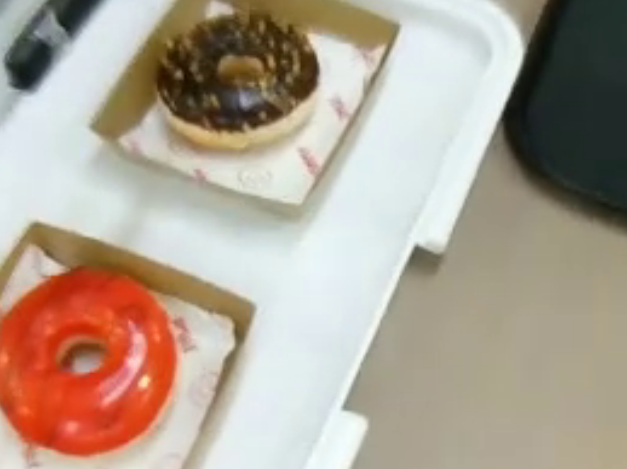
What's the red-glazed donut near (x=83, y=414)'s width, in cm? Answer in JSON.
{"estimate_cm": 9.0}
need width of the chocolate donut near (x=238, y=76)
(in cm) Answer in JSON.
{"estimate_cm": 9.0}
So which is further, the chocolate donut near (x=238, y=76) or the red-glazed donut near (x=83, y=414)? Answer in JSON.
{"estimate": "chocolate donut"}
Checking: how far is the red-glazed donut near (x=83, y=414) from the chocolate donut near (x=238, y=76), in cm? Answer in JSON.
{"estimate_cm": 21.2}
